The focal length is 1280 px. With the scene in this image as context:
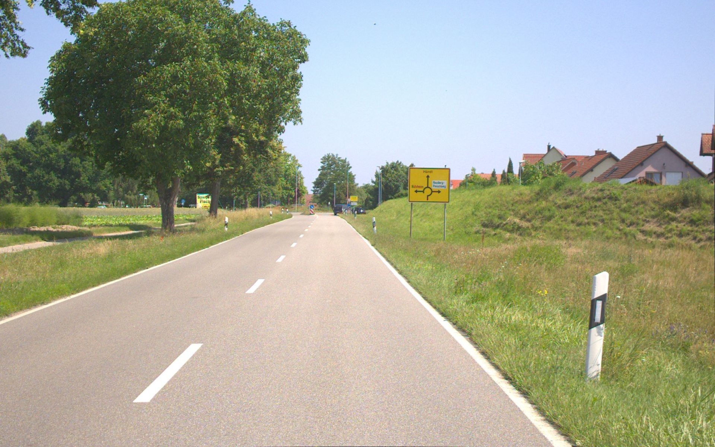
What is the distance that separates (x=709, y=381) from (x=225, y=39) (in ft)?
155

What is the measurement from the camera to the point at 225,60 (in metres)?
54.0

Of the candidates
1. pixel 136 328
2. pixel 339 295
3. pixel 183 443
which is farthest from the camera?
pixel 339 295

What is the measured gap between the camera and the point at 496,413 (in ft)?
31.4

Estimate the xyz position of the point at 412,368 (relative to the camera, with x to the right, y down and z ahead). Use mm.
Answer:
(539, 1391, 11972)

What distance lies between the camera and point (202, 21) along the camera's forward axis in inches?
2204

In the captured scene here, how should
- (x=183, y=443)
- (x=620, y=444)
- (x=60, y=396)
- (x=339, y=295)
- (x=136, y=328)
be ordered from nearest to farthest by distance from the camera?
(x=620, y=444) < (x=183, y=443) < (x=60, y=396) < (x=136, y=328) < (x=339, y=295)

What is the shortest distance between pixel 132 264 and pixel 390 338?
45.5 ft

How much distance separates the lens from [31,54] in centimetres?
2352

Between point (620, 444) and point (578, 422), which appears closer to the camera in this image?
point (620, 444)

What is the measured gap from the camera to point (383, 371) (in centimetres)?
1170

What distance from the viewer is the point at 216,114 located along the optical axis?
177 feet

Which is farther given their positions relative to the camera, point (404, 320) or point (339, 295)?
point (339, 295)

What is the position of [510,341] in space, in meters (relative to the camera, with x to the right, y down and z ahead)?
(1.58, 1.23, 12.97)

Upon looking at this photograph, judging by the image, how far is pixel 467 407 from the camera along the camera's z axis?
9723 millimetres

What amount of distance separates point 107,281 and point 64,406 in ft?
48.3

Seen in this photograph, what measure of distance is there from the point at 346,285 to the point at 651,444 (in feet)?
54.9

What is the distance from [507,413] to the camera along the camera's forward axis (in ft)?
31.1

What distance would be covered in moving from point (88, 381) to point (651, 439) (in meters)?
5.29

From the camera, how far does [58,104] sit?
188ft

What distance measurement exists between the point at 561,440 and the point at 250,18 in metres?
49.2

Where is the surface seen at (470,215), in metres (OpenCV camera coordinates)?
(5.74, -0.17, 63.56)

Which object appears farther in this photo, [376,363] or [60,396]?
[376,363]
